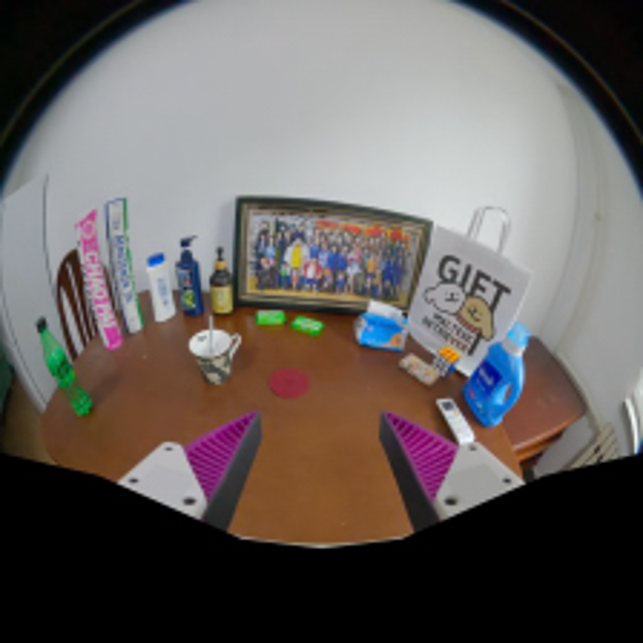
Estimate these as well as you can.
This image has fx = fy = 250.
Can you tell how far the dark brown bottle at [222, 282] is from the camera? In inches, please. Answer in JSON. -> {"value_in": 26.9}
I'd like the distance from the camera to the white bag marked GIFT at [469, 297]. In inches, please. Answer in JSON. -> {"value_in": 22.8}
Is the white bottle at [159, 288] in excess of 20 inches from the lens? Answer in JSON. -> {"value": true}
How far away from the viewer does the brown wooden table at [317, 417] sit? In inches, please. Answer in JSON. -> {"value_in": 19.0}
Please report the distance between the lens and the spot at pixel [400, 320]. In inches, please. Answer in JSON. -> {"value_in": 26.6}
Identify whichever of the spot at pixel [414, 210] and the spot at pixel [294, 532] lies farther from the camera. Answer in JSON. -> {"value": "spot at pixel [414, 210]"}
